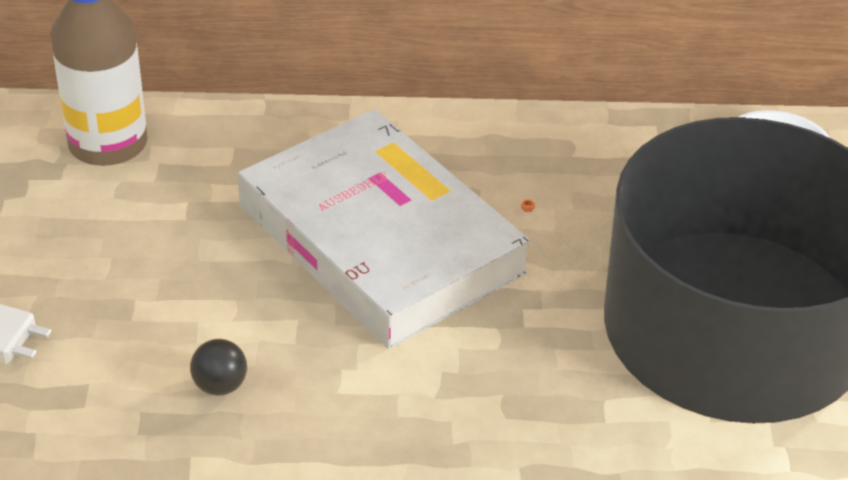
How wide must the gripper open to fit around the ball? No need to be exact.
4 centimetres
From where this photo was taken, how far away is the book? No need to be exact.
124 centimetres
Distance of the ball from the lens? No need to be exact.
113 centimetres
